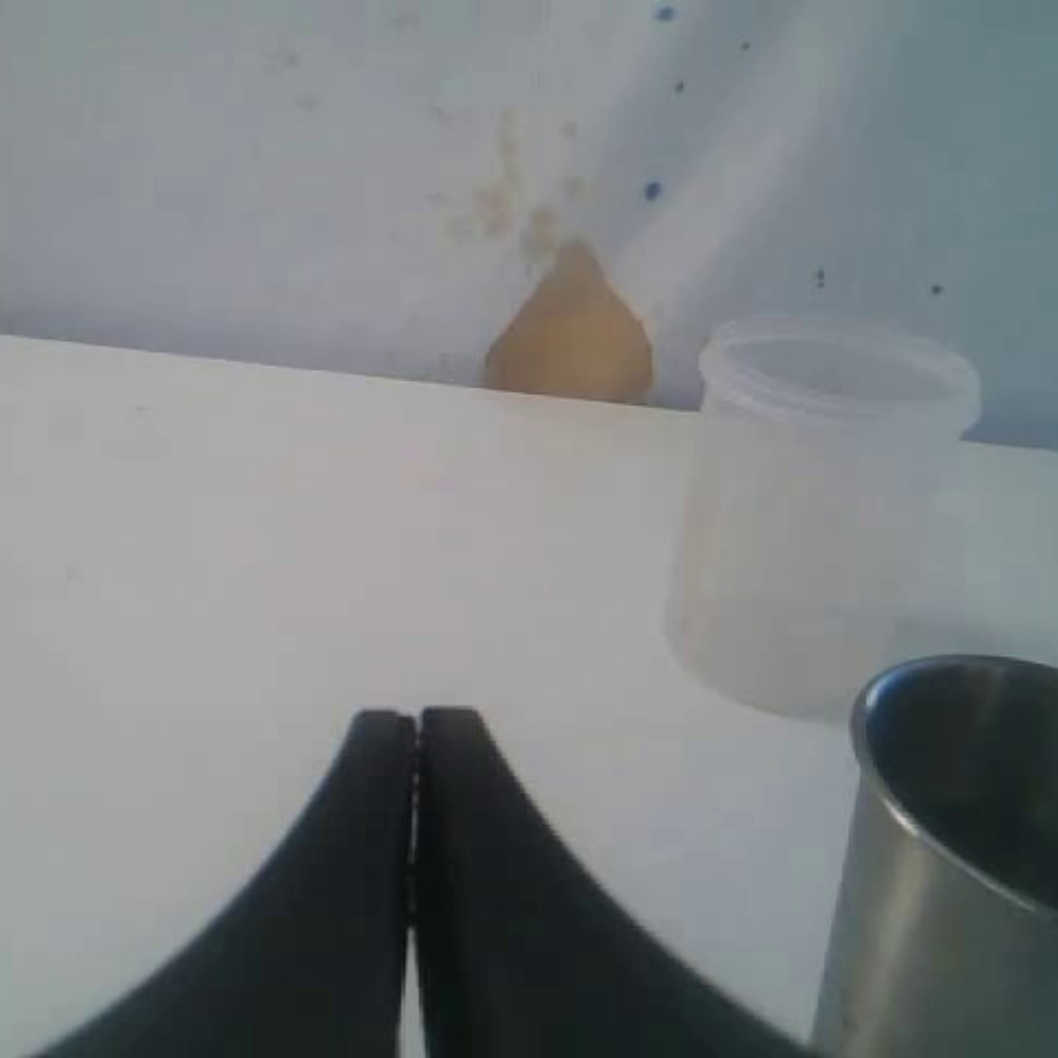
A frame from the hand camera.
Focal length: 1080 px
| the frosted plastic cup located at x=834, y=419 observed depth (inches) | 15.1 |
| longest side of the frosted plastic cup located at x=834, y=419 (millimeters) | 161 |
